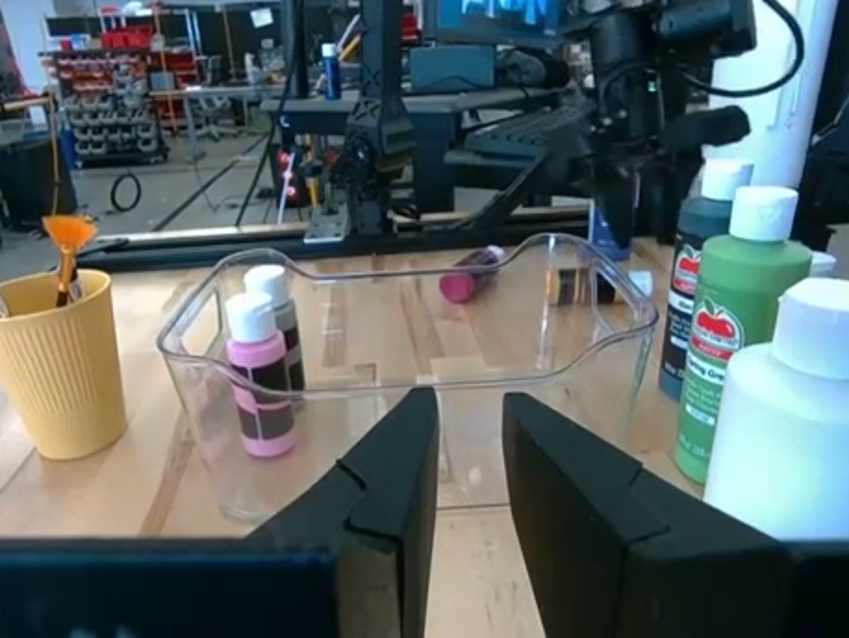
the orange-tipped brush at <69, 229> distance from fingertips: 33.8cm
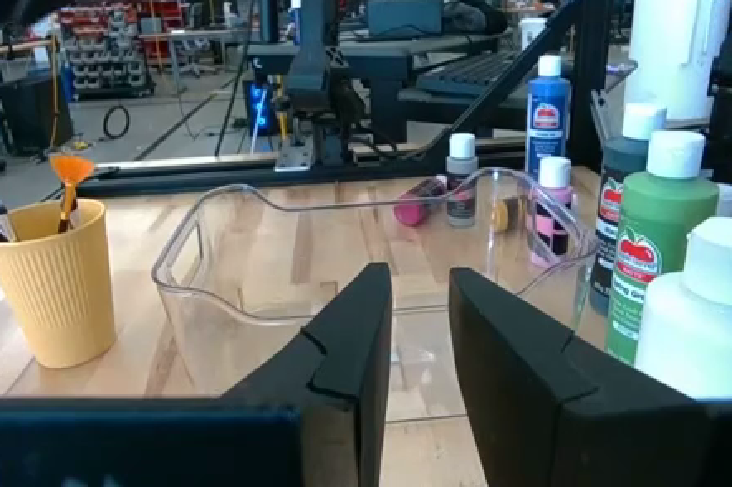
the pink bottle at <558, 183> distance from fingertips: 42.4cm
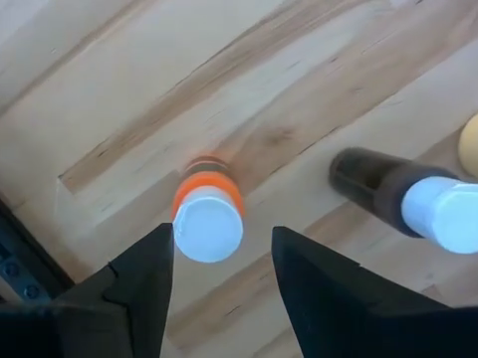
the small bottle at <442, 209> distance from fingertips: 8.4cm
